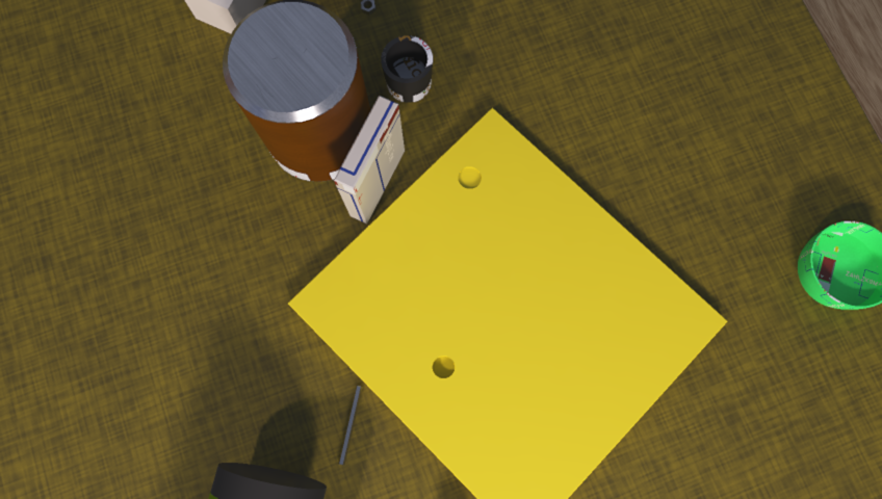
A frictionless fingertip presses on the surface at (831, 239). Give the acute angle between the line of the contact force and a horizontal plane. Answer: Roughly 90 degrees
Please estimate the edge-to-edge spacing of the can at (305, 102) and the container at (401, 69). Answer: Roughly 0.7 inches
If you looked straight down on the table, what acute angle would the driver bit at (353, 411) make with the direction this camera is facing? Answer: Roughly 11 degrees
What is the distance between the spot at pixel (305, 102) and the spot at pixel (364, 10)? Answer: Roughly 6.3 inches
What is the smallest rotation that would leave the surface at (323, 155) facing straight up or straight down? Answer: Roughly 90 degrees
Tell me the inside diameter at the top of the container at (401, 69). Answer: Roughly 1.1 inches
